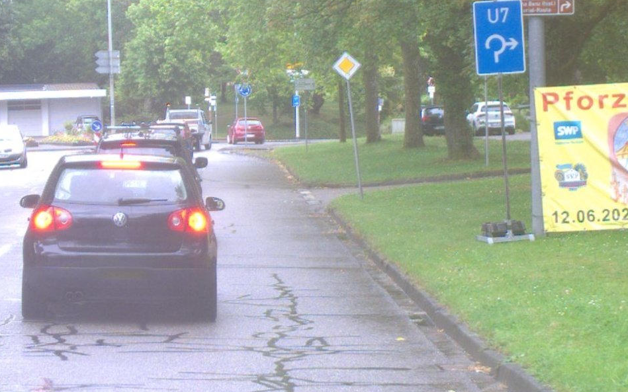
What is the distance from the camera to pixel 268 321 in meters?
20.3

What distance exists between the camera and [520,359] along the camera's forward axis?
52.2 feet

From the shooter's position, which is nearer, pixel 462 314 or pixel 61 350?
pixel 61 350

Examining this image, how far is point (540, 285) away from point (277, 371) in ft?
18.6

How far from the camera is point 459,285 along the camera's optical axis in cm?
2177

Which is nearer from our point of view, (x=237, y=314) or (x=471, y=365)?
(x=471, y=365)

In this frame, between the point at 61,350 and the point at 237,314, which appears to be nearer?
the point at 61,350

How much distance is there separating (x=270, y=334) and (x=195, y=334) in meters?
0.63

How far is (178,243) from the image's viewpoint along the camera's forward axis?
19365 millimetres

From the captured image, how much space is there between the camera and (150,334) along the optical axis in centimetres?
1868

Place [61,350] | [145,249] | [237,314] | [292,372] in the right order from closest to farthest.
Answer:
[292,372] < [61,350] < [145,249] < [237,314]

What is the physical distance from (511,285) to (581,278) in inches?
26.0

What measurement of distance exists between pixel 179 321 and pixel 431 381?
5131mm

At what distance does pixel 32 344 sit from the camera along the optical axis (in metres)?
17.8

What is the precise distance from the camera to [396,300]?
2291 cm

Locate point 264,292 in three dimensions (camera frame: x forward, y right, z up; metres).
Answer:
(23.48, -0.51, -1.00)

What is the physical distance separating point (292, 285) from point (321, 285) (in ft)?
1.06

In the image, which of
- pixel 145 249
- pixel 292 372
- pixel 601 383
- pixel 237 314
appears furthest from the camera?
pixel 237 314

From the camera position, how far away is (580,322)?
1718 centimetres

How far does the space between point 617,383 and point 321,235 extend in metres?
23.0

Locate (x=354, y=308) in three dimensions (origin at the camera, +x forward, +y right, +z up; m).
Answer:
(21.93, 0.39, -1.07)

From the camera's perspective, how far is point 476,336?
59.7ft

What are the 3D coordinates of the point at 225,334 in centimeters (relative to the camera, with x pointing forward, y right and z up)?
(1867, -73, -114)
